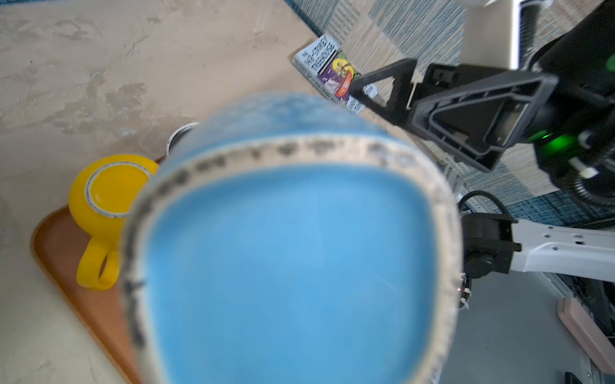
- range to the point at x=545, y=150 (centimetres): 24.1
- the point at x=485, y=252 farther than the point at x=99, y=347 by (centimetres): 13.7
- the point at x=99, y=38 z distance from camera (centimetres): 34.0
- larger camera distance the point at x=540, y=246 or the point at x=311, y=55: point at x=311, y=55
- viewer distance to the point at x=51, y=245 (centimetres): 23.0
